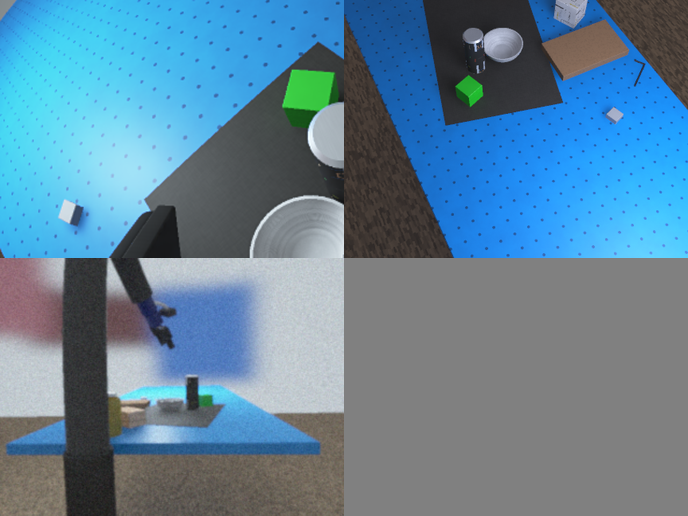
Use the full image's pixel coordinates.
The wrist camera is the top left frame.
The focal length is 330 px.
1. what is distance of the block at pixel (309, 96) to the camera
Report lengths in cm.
32.9 cm
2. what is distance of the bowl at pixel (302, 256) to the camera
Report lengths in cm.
30.5 cm
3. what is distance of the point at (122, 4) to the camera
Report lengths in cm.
70.5 cm
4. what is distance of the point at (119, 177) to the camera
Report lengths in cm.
48.8 cm
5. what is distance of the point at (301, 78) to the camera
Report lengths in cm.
34.3 cm
